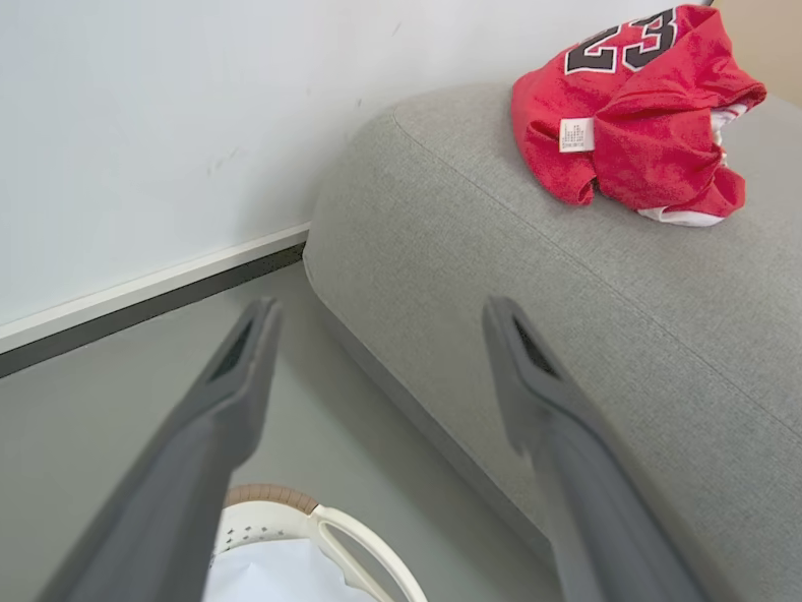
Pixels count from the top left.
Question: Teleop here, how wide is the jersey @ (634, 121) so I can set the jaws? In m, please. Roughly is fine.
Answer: Around 0.19m

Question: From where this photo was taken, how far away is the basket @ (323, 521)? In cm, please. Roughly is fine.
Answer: Around 36cm

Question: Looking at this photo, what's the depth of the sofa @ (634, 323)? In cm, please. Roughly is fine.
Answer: Around 36cm

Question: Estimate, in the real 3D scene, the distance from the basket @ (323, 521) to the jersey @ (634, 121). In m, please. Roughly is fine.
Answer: Around 0.39m

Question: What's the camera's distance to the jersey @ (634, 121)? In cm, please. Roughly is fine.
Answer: Around 39cm

